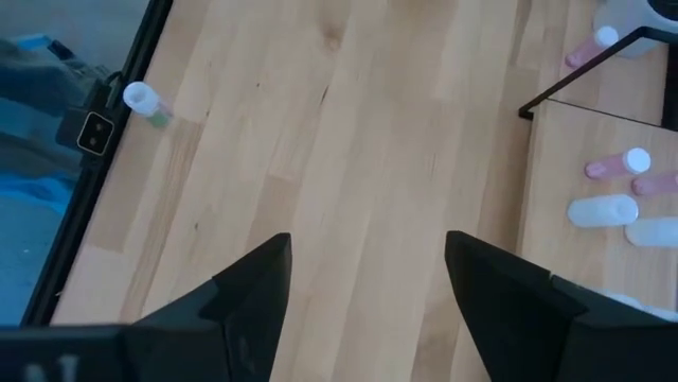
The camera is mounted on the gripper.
Which way, up or down in its own camera frame, should the end effector shift to point directly at the single bottle at pixel (142,100)? Reply in plain English.
Answer: To face the single bottle at pixel (142,100) head-on, the arm should shift in its camera frame up.
Moving forward 20 centimetres along where it's aimed, does the hand stay short of the single bottle at pixel (142,100)?
Answer: Yes.
Sideways, where's the single bottle at pixel (142,100) compared to the fingertips? Reply in plain English.
Answer: The side-to-side move that centers the gripper on the single bottle at pixel (142,100) is 23.2 centimetres to the left.
